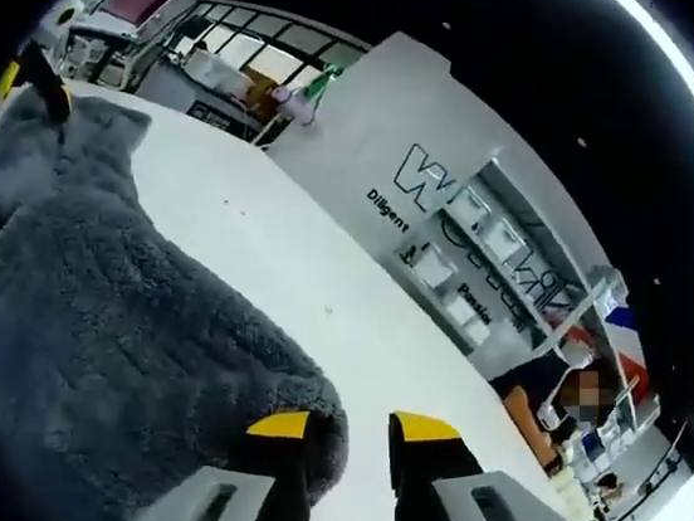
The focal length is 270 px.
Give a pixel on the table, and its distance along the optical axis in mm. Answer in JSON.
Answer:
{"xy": [326, 277], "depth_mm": 459}

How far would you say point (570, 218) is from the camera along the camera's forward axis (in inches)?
82.14

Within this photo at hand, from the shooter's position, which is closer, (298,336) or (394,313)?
(298,336)

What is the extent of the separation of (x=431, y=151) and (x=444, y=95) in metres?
0.688

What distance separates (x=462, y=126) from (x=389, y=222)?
128.6cm

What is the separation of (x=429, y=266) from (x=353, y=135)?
4.932ft

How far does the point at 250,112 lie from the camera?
2110mm

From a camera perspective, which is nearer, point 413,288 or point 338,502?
point 338,502

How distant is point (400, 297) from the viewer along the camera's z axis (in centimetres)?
78.6

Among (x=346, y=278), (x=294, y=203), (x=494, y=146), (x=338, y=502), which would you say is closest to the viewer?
(x=338, y=502)

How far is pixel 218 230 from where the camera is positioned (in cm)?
30.3

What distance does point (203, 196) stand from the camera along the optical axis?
1.103ft

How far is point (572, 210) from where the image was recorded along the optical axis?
6.816 ft

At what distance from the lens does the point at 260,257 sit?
0.337 metres

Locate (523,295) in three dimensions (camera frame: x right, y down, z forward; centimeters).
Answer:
(137.1, 23.7, 172.5)

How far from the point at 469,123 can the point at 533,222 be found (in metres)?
1.180

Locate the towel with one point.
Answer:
(101,316)

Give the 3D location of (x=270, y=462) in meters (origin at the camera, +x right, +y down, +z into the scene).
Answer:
(-0.023, 0.059, 0.060)

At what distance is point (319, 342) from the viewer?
0.288 metres
